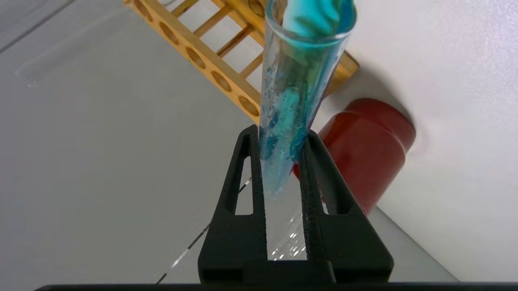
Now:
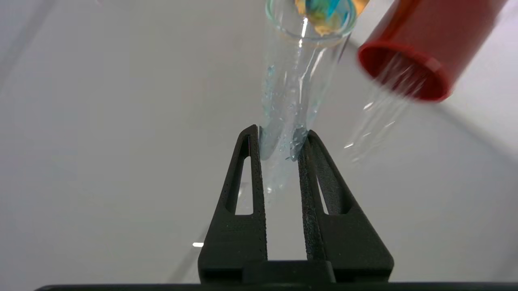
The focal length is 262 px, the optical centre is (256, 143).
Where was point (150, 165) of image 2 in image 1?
[73, 235]
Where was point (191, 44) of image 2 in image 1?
[146, 114]
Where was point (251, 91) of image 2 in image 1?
[199, 169]
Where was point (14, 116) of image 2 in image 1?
out of view
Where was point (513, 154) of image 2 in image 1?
[436, 257]
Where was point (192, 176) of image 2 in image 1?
[120, 251]
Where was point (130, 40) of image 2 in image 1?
[84, 101]
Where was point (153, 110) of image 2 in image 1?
[92, 175]
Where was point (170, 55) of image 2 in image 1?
[123, 122]
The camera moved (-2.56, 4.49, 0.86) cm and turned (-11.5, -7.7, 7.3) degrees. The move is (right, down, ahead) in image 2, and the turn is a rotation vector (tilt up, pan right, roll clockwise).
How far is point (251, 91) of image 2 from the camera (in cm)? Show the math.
Same point in image 1: (199, 169)
Lens distortion: small
Without the rotation = (199, 169) rotated by (11.5, 7.7, -7.3) degrees = (235, 121)
Shift in y = 121 − 91 = 30 px
Pixels from centre = 121 − 143 = -22 px
Depth = (focal length × move down − pixels from centre × move ahead) ÷ shift = (262 × 4.49 − (-22) × 0.86) ÷ 30 = (1176.38 − (-18.92)) ÷ 30 = 1195.3 ÷ 30 = 39.8 cm
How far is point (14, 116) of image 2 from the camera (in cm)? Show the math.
Same point in image 1: out of view, so can't triangulate
Depth by eye ≈ 39.8 cm
